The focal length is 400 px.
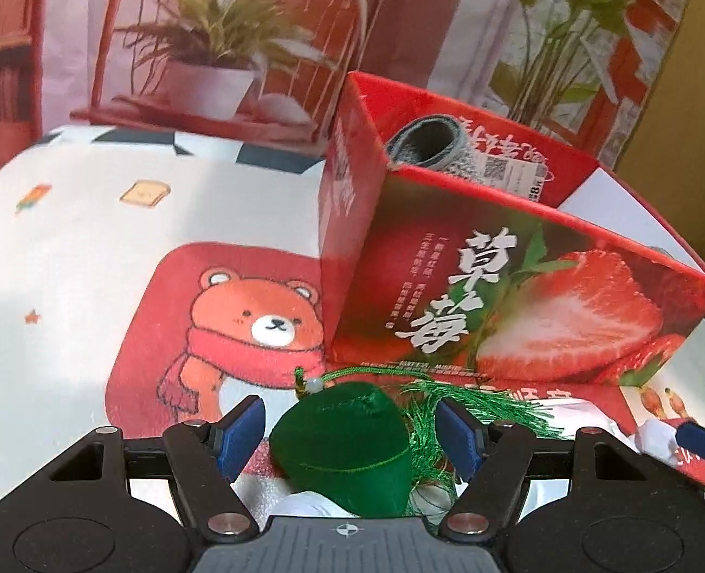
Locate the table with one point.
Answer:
(31, 278)

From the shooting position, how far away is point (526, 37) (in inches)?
19.38

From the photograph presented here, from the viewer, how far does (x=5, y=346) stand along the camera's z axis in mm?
173

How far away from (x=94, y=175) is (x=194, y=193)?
11.3 centimetres

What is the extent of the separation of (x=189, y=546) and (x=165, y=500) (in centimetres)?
12.2

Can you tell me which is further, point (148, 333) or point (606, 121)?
point (606, 121)

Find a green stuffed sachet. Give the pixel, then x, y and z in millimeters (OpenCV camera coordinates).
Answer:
[343, 444], at (-3, 56, 137)

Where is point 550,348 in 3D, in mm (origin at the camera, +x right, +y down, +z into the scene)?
(130, 40, 242)

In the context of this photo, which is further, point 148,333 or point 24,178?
point 24,178

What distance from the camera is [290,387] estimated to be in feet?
0.713

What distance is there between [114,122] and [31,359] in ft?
1.747

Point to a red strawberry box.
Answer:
[497, 290]

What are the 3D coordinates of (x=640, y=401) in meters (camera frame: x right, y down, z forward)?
(0.257, 0.098, 0.283)

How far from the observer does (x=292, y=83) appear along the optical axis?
1.783ft

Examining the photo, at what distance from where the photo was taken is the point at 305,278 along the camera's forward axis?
292 mm

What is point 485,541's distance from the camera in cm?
5.2

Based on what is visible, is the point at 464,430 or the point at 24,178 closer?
the point at 464,430

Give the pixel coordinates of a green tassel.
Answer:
[468, 402]

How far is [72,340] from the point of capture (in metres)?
0.195

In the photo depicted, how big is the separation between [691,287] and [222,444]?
30.4 cm

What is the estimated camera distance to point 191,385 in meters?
0.200
